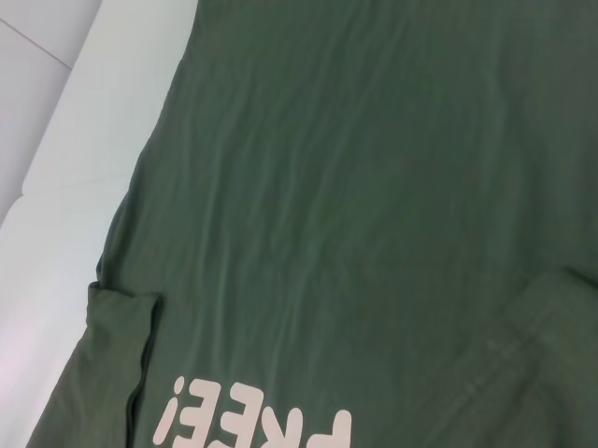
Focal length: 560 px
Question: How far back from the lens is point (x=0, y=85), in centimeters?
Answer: 81.5 cm.

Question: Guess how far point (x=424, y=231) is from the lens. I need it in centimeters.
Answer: 35.5 cm.

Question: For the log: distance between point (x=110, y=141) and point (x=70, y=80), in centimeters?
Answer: 24.5 cm.

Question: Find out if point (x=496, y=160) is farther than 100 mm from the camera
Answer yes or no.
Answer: Yes.

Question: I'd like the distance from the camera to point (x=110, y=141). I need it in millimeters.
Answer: 693 mm.

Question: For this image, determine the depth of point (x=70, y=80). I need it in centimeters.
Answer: 87.0 cm.

